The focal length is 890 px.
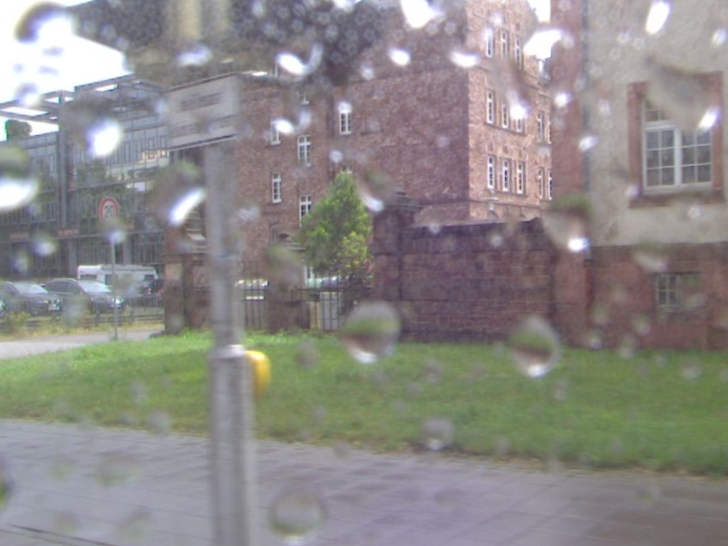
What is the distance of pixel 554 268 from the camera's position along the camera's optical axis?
15.5m

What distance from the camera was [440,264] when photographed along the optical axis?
16917 mm

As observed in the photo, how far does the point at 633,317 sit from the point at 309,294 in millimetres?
7498

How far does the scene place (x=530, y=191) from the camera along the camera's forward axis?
58.0 meters

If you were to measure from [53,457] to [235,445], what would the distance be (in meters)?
1.41

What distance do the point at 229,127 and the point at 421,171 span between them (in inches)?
2008

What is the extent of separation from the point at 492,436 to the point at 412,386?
2515 mm

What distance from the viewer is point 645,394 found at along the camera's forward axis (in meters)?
8.42

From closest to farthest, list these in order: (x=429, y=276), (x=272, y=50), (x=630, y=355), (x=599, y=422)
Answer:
(x=272, y=50) → (x=599, y=422) → (x=630, y=355) → (x=429, y=276)

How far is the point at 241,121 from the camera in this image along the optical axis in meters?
3.32

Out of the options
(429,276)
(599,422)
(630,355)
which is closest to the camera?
(599,422)

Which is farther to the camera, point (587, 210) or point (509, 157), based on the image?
point (509, 157)

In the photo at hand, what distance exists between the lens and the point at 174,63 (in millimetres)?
3172

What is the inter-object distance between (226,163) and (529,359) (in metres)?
54.5

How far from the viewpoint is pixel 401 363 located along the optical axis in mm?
11863

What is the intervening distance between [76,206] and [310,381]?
70873mm

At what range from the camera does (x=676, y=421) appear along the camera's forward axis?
23.6 feet

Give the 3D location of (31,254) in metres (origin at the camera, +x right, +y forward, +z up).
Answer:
(-28.67, 80.10, 1.50)

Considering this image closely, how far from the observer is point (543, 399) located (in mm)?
8314

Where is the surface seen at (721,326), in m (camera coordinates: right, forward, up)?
(5.76, 13.89, -0.83)

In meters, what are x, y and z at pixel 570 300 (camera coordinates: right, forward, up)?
(3.67, 15.47, -0.46)

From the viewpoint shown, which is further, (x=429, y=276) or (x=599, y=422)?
(x=429, y=276)

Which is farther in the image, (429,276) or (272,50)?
(429,276)
